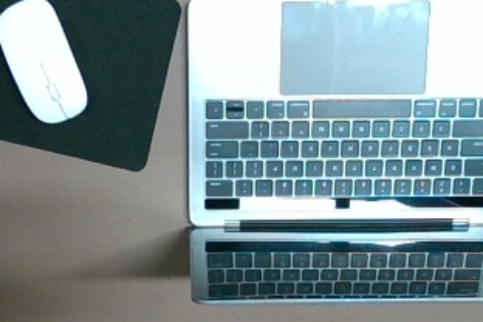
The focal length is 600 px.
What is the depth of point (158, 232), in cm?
58.4
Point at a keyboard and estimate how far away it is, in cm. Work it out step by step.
Position in the image: (341, 149)
Edge pixels: (351, 99), (351, 197)
Span in pixels = 197 - 99 = 98 px
Physical span ≈ 9.1 cm
Depth = focal length × physical span / span in pixels = 600 × 9.1 / 98 = 55.7 cm
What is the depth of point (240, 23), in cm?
54.0
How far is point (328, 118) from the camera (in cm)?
55.5
